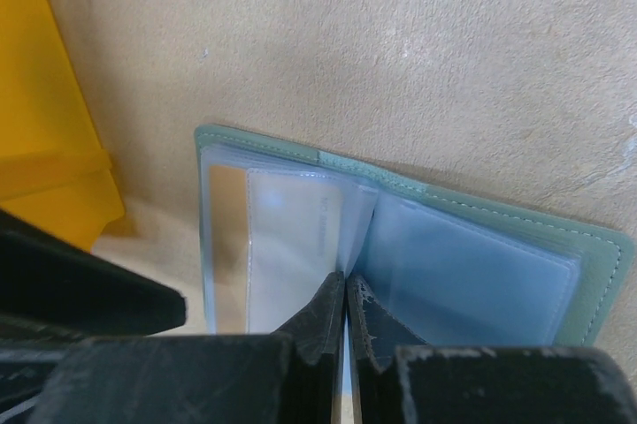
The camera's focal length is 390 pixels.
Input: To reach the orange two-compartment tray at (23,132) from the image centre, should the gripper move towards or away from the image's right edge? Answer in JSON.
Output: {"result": "away from"}
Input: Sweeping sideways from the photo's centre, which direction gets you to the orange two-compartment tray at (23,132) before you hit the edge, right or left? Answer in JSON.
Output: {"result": "left"}
